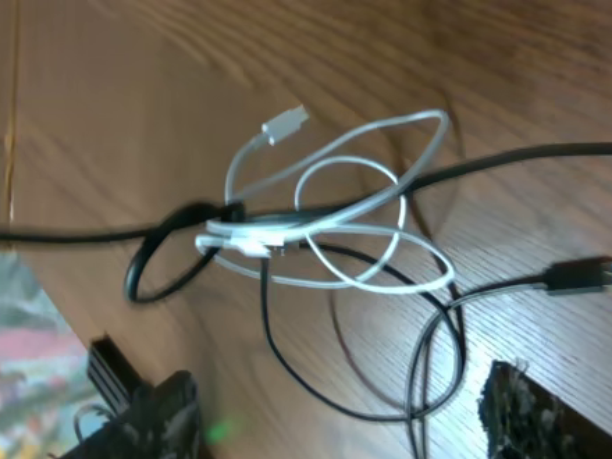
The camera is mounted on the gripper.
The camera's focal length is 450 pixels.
| the small plug @ [584, 276] axial distance ahead of gripper | 0.132 meters |
| the wooden side board @ [157, 77] alignment move from the gripper's centerline | 0.172 meters to the left, 0.040 meters up |
| the small plug @ [584, 276] sideways distance from gripper | 0.131 meters to the right |
| gripper approach offset of the wooden side board @ [157, 77] | 0.402 meters |
